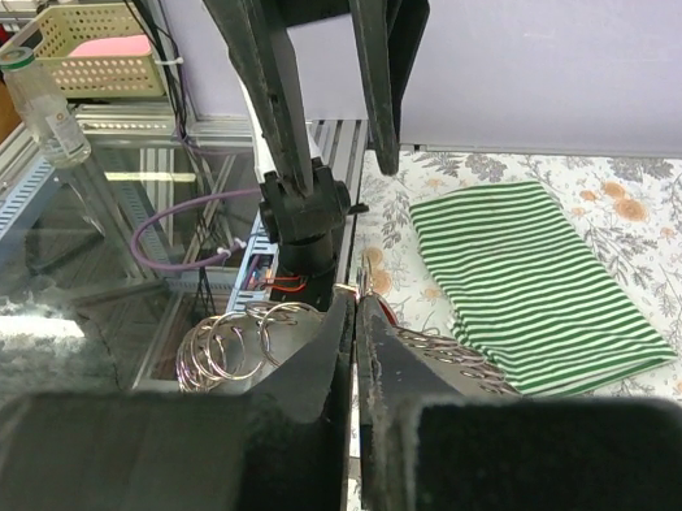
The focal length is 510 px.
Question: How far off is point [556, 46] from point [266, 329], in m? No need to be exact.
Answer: They're about 0.54 m apart.

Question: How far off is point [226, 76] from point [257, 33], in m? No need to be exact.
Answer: They're about 0.69 m apart.

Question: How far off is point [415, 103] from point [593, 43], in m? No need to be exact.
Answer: They're about 0.26 m apart.

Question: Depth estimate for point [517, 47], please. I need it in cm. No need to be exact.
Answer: Roughly 69 cm from the viewpoint.

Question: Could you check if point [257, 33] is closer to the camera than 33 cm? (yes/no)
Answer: Yes.

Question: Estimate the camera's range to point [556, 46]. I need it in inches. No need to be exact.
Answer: Point [556, 46] sits about 27 in away.

